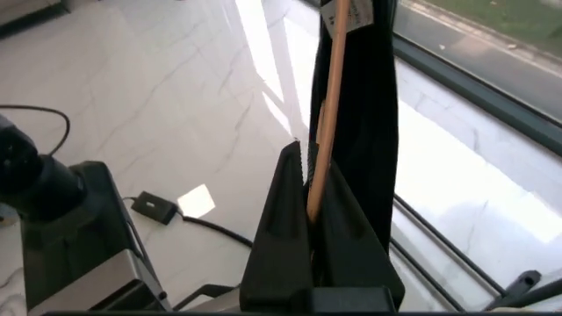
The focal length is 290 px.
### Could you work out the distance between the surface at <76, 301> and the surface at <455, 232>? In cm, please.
107.3 cm

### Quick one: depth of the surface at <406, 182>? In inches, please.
43.8 in

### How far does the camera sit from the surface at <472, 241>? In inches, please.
37.5 in

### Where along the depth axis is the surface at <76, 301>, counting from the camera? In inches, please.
13.2 in

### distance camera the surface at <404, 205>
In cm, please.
106.0 cm

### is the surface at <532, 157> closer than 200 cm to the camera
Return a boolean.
true

